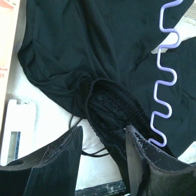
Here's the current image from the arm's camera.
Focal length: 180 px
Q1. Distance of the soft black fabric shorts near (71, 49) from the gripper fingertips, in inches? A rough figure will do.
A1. 8 inches, roughly.

